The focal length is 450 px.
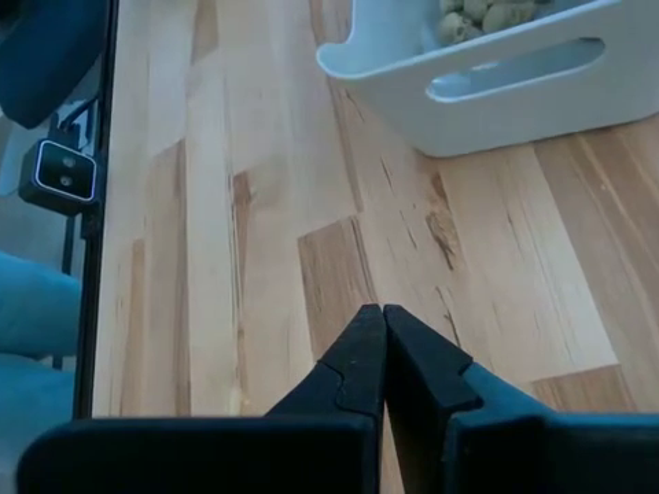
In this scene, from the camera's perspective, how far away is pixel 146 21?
43.5 cm

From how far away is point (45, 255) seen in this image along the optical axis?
6.802 feet

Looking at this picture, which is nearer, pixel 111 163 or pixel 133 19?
pixel 111 163

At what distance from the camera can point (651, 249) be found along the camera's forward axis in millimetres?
166

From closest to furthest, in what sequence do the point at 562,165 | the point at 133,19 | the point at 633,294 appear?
the point at 633,294
the point at 562,165
the point at 133,19

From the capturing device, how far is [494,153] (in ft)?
0.691

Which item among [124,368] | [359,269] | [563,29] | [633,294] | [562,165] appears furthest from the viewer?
[124,368]

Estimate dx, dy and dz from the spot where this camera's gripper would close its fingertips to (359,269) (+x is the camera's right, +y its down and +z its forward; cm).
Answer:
(0.1, -0.7, 12.3)

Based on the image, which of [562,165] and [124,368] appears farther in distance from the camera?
[124,368]

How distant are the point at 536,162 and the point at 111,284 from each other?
0.301 metres

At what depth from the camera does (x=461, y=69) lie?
6.20 inches

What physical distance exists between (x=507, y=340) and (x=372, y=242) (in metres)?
0.082

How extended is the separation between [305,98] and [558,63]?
14.9 cm

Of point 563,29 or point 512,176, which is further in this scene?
point 512,176

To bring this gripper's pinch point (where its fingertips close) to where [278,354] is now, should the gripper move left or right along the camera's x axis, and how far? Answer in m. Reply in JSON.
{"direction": "left", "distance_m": 0.042}

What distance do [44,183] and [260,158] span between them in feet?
0.573

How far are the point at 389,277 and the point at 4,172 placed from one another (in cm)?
304.7

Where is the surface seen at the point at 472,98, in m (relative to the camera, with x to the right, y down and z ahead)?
(0.056, -0.058, 0.173)

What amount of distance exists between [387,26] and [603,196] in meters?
0.133

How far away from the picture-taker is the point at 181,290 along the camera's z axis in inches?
11.73

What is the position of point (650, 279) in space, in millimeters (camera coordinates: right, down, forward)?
(121, 12, 163)

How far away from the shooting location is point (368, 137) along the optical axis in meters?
0.253

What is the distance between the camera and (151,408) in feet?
0.925

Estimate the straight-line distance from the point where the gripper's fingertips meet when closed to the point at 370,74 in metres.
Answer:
0.097

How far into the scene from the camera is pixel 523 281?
18.7 cm

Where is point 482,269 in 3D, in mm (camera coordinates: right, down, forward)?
(69, 10, 198)

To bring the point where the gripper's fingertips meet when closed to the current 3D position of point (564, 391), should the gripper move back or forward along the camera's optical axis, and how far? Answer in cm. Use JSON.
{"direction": "forward", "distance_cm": 5.9}
